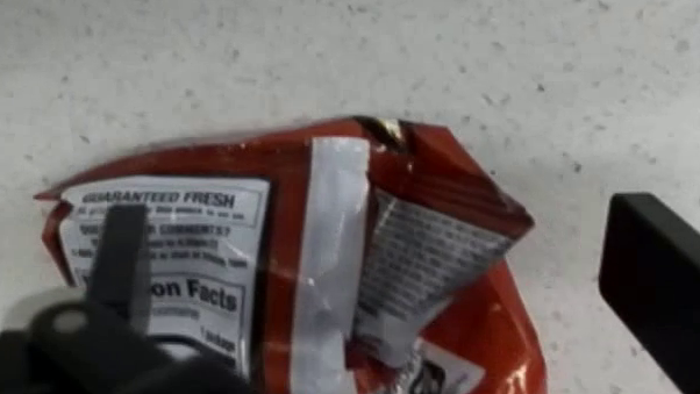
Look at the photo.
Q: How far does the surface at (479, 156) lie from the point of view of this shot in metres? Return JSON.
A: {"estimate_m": 0.220}
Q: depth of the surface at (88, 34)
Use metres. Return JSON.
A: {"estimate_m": 0.196}
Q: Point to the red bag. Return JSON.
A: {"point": [320, 251]}
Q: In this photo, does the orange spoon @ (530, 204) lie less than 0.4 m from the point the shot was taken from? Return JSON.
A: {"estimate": null}
